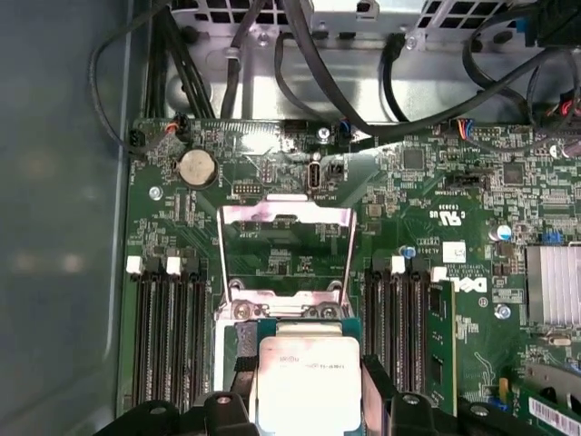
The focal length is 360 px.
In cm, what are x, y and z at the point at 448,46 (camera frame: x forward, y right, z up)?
(22.8, 10.2, 11.2)

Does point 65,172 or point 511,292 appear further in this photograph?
point 511,292

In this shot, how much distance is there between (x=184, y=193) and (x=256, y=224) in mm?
45

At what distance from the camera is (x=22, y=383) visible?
12.7cm

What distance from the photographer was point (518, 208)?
0.204 metres

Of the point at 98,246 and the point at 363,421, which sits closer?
the point at 363,421

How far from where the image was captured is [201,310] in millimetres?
195

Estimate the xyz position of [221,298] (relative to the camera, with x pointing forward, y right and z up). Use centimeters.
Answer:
(19.8, -3.7, -4.2)

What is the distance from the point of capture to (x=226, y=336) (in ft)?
0.639

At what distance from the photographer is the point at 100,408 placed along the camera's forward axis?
0.593 ft

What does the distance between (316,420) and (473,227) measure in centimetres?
13.4

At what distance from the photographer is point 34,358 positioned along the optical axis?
5.26 inches

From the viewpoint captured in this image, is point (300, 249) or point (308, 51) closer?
point (308, 51)

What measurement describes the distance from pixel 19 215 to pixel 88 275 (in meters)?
0.053

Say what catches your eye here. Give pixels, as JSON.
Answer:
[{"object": "cpu cover", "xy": [286, 214]}]

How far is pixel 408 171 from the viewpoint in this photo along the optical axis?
0.206m

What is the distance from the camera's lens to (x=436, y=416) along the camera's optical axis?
10.5 centimetres

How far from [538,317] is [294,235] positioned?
0.140 m
